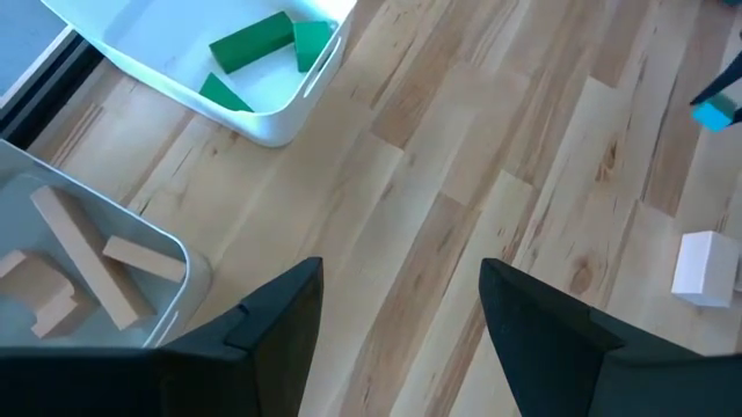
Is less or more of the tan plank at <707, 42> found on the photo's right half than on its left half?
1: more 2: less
1
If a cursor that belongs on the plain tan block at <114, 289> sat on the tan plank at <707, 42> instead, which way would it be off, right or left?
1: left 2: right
2
